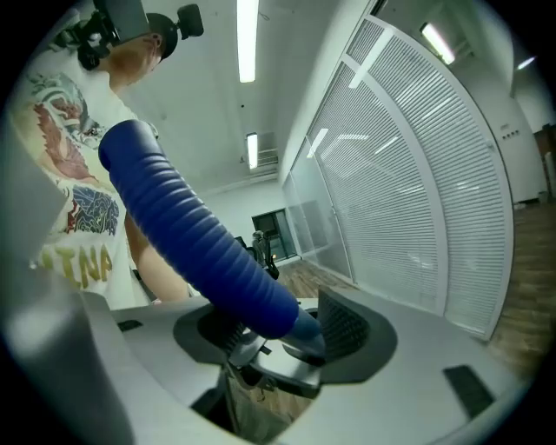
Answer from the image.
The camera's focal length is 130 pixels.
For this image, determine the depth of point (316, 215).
251.2 cm.
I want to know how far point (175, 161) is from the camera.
276.2 cm.
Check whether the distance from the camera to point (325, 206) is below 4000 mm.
Yes.
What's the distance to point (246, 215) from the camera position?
446.2 cm.
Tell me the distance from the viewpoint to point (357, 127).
101.3 cm.
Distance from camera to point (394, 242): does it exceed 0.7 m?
Yes.
